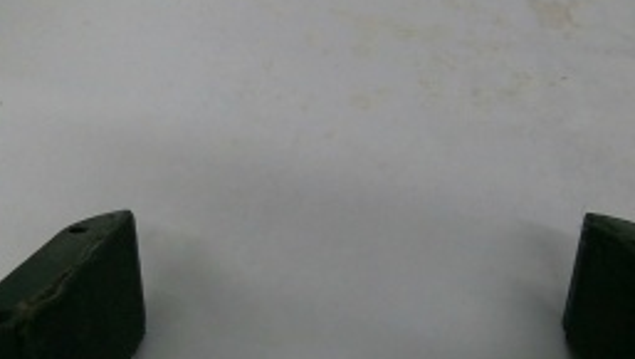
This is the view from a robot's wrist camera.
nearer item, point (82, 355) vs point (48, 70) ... point (82, 355)
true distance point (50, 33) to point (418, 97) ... 0.12 meters
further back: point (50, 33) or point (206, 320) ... point (50, 33)
